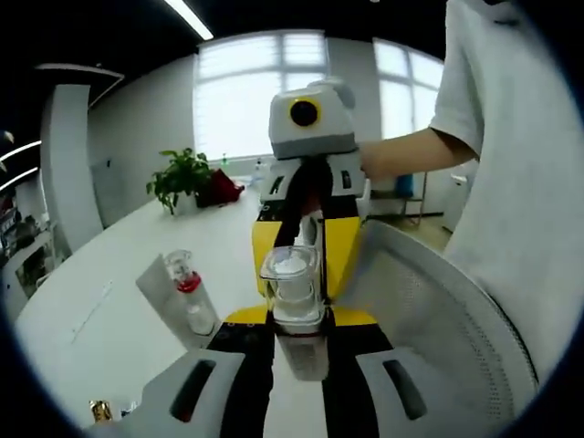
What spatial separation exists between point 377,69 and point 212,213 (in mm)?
2644

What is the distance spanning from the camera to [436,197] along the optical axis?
2423mm

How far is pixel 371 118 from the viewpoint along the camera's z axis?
2.106 m

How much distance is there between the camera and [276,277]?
0.272 feet

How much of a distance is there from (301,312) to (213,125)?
2557 millimetres

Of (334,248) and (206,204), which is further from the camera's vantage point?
(206,204)

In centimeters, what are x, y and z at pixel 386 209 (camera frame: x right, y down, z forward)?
(124.6, -13.0, 247.0)

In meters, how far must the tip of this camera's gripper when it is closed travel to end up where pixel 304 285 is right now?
0.045

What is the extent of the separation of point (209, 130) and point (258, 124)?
2.112 feet

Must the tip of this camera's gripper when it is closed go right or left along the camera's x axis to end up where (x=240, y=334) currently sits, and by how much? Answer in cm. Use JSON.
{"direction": "left", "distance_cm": 2.3}

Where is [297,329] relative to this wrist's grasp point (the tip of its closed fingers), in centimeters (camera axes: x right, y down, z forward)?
(0.3, 0.6, -3.7)

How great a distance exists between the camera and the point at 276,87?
1.965 m

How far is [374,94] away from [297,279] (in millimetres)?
2709

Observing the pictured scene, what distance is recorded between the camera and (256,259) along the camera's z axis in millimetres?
106

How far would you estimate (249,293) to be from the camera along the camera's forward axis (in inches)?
15.41

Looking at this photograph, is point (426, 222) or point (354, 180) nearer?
point (354, 180)

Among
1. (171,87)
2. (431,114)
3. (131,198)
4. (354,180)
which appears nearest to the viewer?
(354,180)

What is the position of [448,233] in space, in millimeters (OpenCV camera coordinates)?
(2078, 195, 2036)

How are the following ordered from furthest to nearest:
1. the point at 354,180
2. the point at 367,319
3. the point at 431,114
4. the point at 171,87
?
the point at 431,114 → the point at 171,87 → the point at 354,180 → the point at 367,319

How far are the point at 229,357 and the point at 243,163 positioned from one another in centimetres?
241.4

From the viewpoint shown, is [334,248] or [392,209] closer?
[334,248]

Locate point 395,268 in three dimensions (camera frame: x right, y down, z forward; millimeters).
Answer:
(125, 63, 215)

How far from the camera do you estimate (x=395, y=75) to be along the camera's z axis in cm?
185.0

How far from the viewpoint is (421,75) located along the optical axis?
1.803 meters

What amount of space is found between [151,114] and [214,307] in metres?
2.910

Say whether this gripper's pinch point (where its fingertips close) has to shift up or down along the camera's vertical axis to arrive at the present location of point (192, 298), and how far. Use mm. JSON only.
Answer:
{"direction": "down", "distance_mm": 63}

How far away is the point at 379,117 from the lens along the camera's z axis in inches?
82.61
